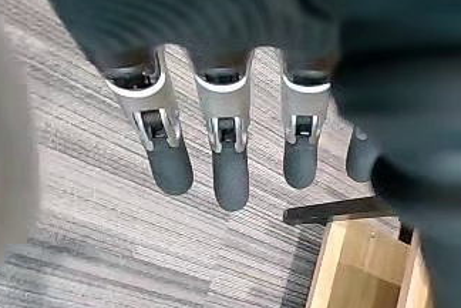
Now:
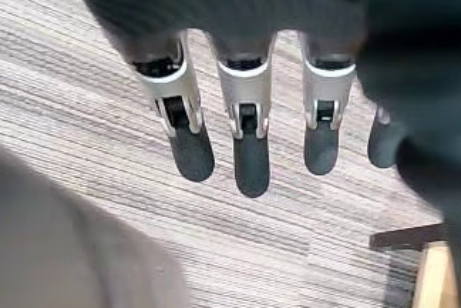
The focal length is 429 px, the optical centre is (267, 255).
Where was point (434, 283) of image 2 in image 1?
[332, 254]
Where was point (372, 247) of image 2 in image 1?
[284, 220]
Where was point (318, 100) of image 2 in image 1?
moved
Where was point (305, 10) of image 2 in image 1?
on the gripper
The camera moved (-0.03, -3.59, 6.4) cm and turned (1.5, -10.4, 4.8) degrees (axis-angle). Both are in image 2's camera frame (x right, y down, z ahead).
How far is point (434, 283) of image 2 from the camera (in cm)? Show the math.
In image 1: (332, 254)
Lens distortion: small
Corrected for the turn = (332, 254) rotated by (-1.5, 10.4, -4.8) degrees = (415, 256)
Parallax in y = 256 − 283 = -27 px
Pixels from centre = 256 − 255 = 1 px
Depth = (focal length × move down − pixels from centre × move ahead) / parallax = (429 × (-3.59) − 1 × 6.4) / (-27) = (-1540.11 − 6.4) / (-27) = -1546.51 / (-27) = 57.3 cm
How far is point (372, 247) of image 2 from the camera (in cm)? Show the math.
In image 1: (284, 220)
Lens distortion: small
Corrected for the turn = (284, 220) rotated by (-1.5, 10.4, -4.8) degrees = (361, 226)
Parallax in y = 226 − 247 = -21 px
Pixels from centre = 226 − 255 = -29 px
Depth = (focal length × move down − pixels from centre × move ahead) / parallax = (429 × (-3.59) − (-29) × 6.4) / (-21) = (-1540.11 − (-185.6)) / (-21) = -1354.51 / (-21) = 64.5 cm
